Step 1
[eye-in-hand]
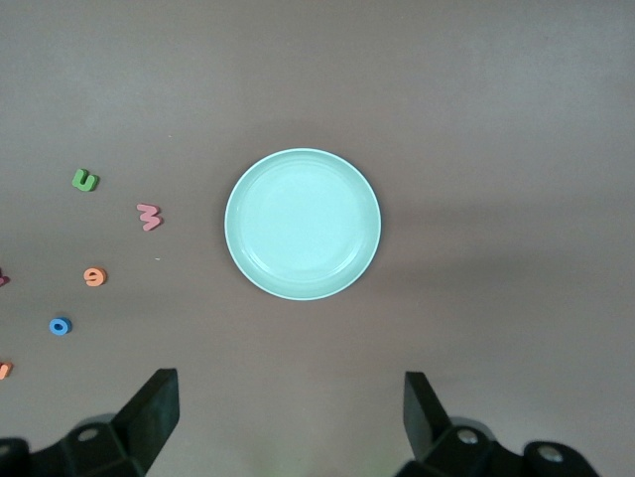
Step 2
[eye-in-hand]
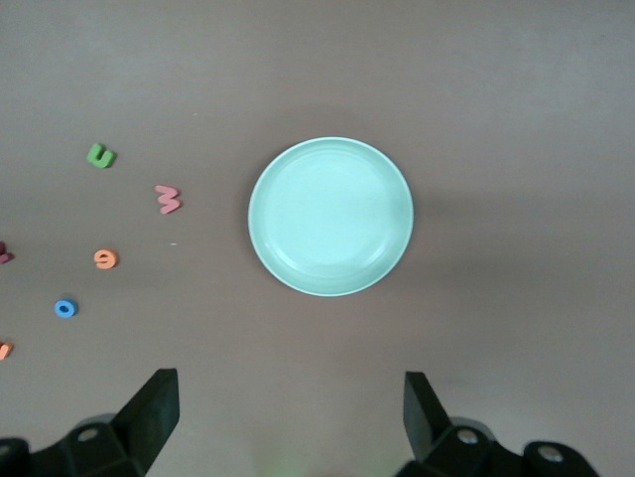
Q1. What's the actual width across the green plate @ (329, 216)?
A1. It measures about 7.9 inches.

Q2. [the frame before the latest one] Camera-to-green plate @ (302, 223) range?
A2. It's 20.1 inches away.

